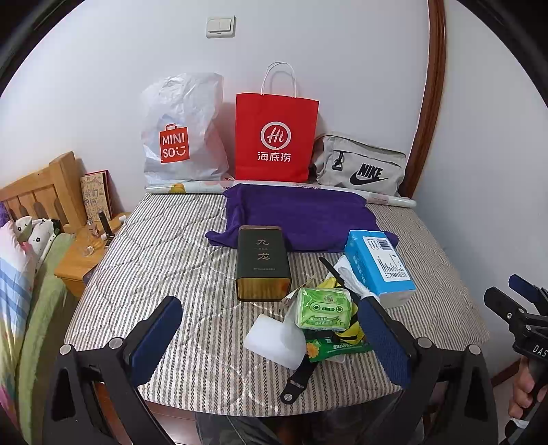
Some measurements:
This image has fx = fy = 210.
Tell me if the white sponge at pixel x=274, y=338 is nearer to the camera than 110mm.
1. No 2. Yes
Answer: 1. No
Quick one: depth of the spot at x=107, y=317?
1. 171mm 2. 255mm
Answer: 2. 255mm
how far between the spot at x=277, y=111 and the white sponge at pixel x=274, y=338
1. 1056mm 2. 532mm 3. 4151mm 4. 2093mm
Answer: 2. 532mm
